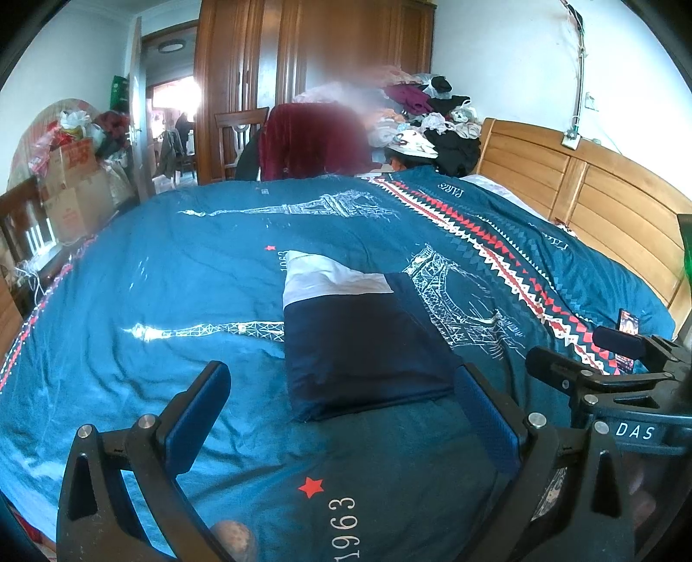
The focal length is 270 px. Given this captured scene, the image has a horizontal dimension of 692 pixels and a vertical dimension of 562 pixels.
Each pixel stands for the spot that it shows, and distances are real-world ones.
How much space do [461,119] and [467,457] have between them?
183.0 cm

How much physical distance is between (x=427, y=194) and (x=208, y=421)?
48.43 inches

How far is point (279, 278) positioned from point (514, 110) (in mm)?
1656

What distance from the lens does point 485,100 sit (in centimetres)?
125.7

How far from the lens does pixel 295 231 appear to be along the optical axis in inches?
29.98

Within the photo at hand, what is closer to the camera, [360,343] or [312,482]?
[312,482]

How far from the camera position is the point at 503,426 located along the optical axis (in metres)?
0.065

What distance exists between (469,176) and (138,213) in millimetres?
1718

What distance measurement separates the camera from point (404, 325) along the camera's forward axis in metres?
0.451

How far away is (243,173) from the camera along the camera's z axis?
1.503 metres

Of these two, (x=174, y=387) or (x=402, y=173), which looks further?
(x=402, y=173)

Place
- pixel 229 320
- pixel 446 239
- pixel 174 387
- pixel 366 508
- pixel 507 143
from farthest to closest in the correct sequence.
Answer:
pixel 507 143 → pixel 446 239 → pixel 229 320 → pixel 174 387 → pixel 366 508

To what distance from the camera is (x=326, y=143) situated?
141.4 centimetres

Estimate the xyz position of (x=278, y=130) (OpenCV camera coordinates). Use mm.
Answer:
(-379, -931, 1349)

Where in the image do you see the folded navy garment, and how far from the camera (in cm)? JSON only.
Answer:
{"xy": [359, 342], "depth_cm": 41.7}

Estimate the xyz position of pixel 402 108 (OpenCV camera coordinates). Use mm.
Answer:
(424, -1261, 1537)

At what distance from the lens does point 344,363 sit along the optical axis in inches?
15.10

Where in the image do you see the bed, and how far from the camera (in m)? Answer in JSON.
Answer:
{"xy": [130, 281], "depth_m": 0.499}

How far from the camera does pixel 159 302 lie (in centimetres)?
46.6
